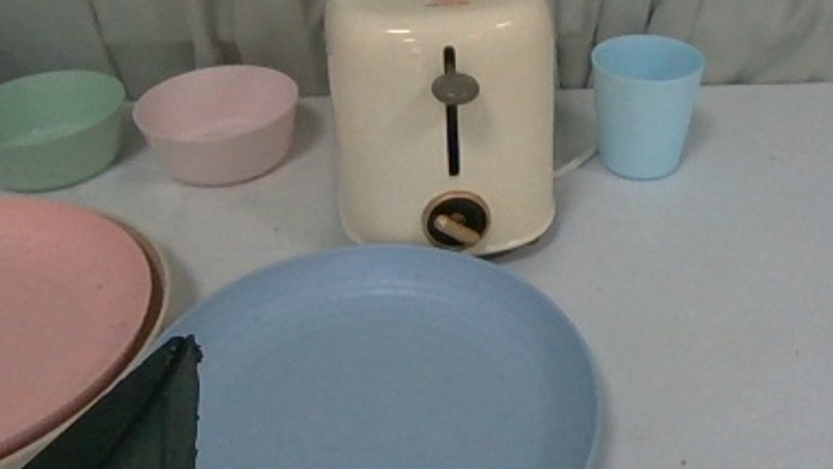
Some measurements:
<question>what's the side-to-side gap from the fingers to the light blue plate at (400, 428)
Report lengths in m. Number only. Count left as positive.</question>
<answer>0.032</answer>
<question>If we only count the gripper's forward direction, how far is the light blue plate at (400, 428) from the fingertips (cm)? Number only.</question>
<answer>22.0</answer>
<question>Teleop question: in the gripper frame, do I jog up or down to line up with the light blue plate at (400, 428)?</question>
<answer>down</answer>
